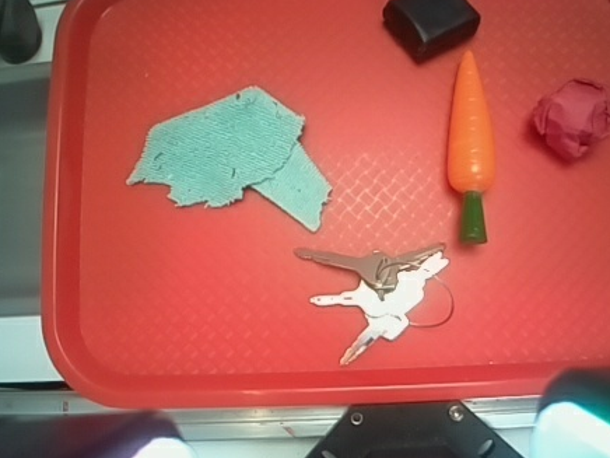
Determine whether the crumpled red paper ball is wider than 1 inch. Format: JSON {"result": true}
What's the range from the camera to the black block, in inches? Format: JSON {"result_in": 11.2}
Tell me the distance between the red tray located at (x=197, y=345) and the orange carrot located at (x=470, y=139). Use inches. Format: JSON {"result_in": 8.2}
